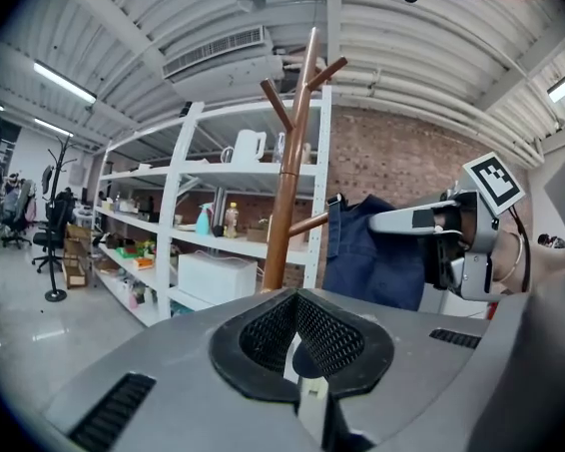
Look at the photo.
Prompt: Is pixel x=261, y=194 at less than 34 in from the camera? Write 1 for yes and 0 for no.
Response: 0

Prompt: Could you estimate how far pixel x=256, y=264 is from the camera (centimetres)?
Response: 101.9 cm

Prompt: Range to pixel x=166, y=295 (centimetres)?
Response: 84.9 cm

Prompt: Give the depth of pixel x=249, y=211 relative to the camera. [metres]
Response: 1.371 m

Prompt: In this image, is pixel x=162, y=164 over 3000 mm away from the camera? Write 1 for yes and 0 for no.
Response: 0

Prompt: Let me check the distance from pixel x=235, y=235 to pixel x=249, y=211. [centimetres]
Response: 56.5 cm

